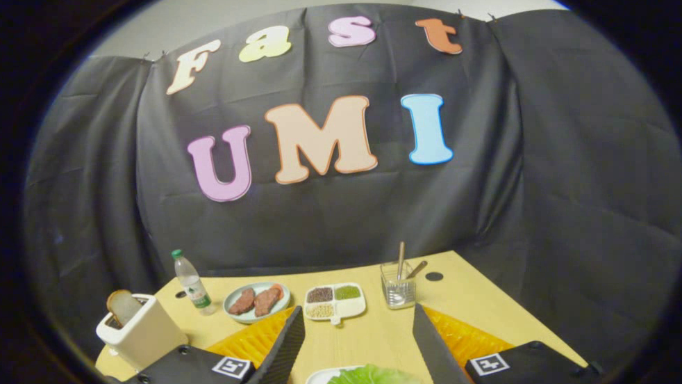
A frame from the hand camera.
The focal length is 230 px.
[request] Tell me the distance from the viewpoint to pixel (x=418, y=76). Report lengths in cm. Number only.
[reply] 81.9
[request] Estimate how far from the lens pixel (x=330, y=136) is. Report lengths in cm. Number only.
[reply] 83.5
[request] Let me know the depth of pixel (x=367, y=261). Report lengths in cm. Number only.
[reply] 87.7
[request] Which would the camera see as farther away: pixel (x=480, y=309) or pixel (x=487, y=197)?
[reply] pixel (x=487, y=197)
[request] what depth is pixel (x=242, y=275) at
Report lengths in cm. Number only.
[reply] 87.7
[request] how far apart pixel (x=418, y=76) and pixel (x=367, y=261)
Report lengths in cm. Number only.
[reply] 92.7
[request] Less than 37 cm between the lens and pixel (x=186, y=244)?
[reply] No
